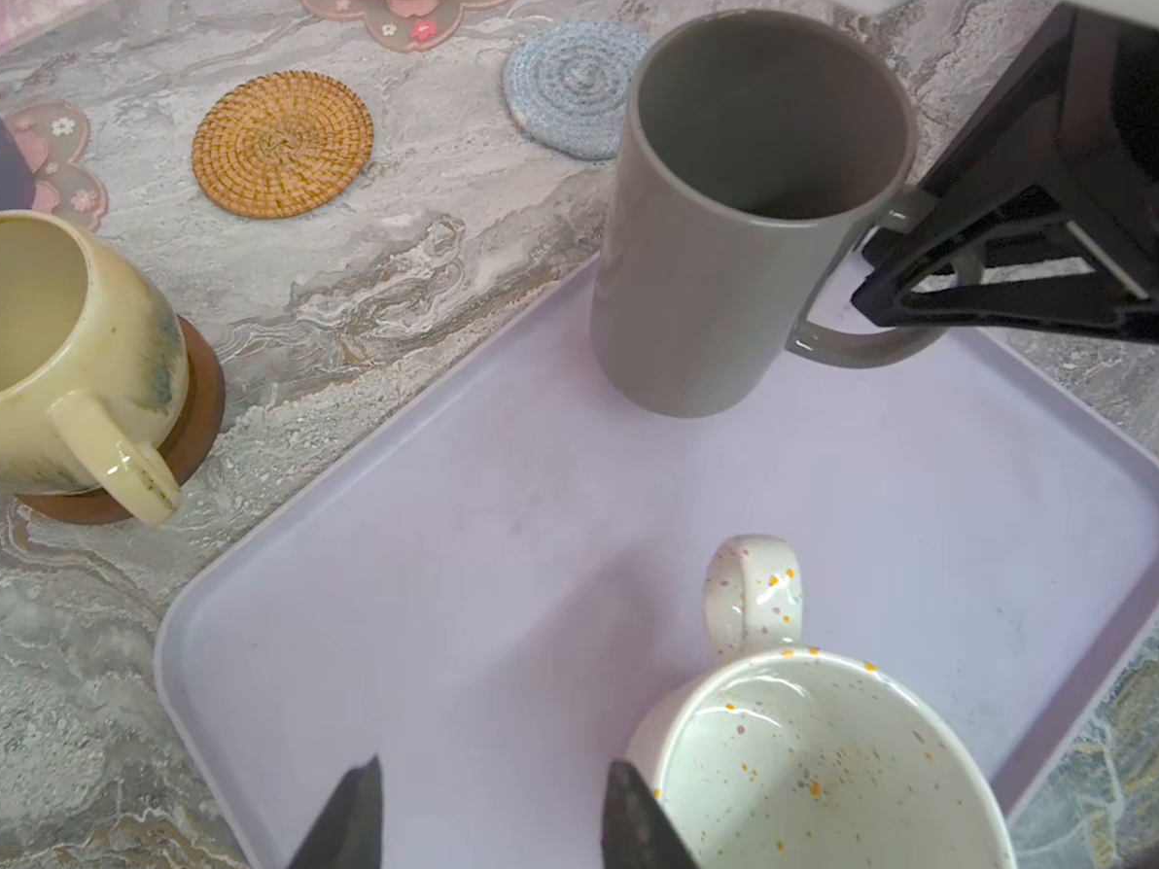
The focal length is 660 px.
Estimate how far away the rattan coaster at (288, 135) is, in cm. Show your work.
Physical size ≈ 10.8 cm
Opposite edges: (195, 176), (368, 113)
Size in the image = √((368 - 195)² + (176 - 113)²) = 184 px
Depth = focal length · physical size / size in the image = 660 · 10.8 / 184 = 38.7 cm
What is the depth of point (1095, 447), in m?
0.297
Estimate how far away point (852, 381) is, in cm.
31.7
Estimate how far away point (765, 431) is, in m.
0.310
